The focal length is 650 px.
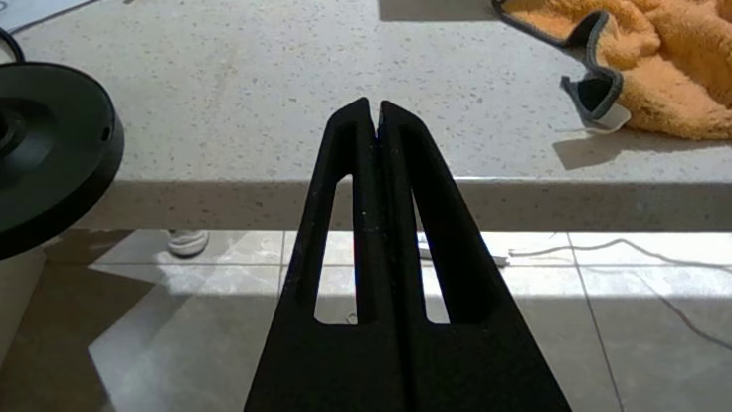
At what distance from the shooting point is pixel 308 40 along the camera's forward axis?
16.52 inches

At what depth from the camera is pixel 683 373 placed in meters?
1.24

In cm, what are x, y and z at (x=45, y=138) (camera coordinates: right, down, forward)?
(-16.3, -3.4, 31.4)

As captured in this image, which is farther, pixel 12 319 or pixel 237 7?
pixel 12 319

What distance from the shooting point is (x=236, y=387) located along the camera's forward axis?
1.22m

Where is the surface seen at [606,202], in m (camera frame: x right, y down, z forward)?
(0.124, -0.002, 0.345)

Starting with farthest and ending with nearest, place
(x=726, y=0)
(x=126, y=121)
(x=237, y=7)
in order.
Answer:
(x=237, y=7) → (x=726, y=0) → (x=126, y=121)

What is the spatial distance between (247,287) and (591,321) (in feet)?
2.26

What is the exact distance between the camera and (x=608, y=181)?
1.111ft

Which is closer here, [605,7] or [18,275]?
[605,7]

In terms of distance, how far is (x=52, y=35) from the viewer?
1.351ft

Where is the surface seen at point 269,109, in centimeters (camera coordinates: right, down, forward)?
(-5.6, -5.5, 36.6)

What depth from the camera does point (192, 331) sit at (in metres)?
1.29

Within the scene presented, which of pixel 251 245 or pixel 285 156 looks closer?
pixel 285 156

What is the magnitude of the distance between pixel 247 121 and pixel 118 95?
0.267ft

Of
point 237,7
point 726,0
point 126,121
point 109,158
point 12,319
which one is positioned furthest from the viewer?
point 12,319

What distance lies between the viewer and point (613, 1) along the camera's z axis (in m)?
0.42

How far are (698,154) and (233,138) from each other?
0.815 feet

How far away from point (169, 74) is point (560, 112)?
0.23m

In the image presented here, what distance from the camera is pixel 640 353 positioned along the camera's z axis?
1.26 metres

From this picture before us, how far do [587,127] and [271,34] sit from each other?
20.8 centimetres

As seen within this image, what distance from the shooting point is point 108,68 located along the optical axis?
0.39 metres

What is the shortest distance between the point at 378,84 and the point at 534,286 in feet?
3.42
